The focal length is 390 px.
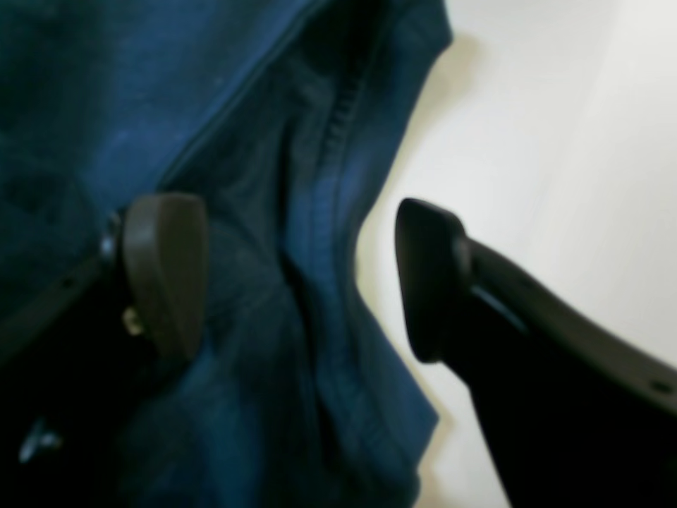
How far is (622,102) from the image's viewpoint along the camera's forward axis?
0.508 feet

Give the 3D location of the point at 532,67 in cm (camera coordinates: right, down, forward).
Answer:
(7.0, -6.8, 14.9)

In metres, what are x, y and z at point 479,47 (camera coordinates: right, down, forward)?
(0.051, -0.075, 0.146)

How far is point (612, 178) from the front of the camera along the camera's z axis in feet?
0.50

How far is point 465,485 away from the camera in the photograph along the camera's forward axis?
0.14m

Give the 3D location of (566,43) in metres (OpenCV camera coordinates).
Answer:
(0.084, -0.078, 0.152)

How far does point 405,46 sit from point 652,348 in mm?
141

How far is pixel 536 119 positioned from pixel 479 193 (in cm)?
3.5

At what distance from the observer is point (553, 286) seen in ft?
0.48

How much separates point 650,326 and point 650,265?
22 mm

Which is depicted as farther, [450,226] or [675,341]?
[675,341]

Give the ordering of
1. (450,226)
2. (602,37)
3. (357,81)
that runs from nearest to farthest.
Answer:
(450,226)
(357,81)
(602,37)

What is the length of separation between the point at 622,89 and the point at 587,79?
14 mm

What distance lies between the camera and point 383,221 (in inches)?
5.25

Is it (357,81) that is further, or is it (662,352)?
(662,352)

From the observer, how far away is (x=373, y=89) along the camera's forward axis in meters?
0.12

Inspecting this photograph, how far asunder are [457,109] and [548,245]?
0.193 ft

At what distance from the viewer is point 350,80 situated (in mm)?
122

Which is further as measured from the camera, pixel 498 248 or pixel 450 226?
pixel 498 248

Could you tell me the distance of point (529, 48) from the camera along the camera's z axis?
0.15 meters

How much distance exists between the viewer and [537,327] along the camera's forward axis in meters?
0.07

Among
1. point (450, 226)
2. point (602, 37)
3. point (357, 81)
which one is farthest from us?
point (602, 37)
